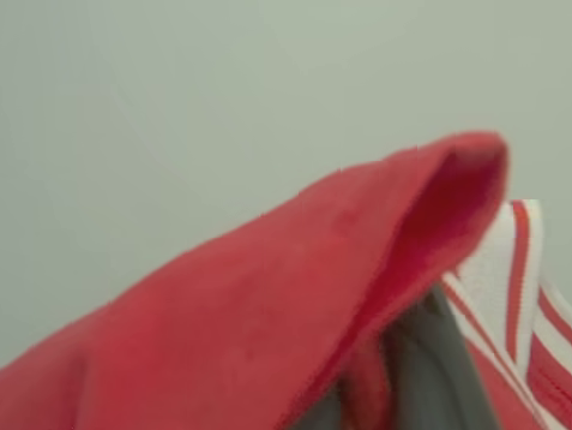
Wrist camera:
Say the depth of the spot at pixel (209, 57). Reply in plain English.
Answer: It's about 0.792 m away.
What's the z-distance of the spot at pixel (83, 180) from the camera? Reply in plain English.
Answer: The depth is 0.784 m.
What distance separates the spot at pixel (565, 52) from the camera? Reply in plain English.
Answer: Depth: 0.855 m.
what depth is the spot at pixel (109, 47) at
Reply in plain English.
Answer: It's about 0.780 m away.
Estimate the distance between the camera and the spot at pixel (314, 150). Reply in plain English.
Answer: Roughly 0.815 m from the viewpoint.
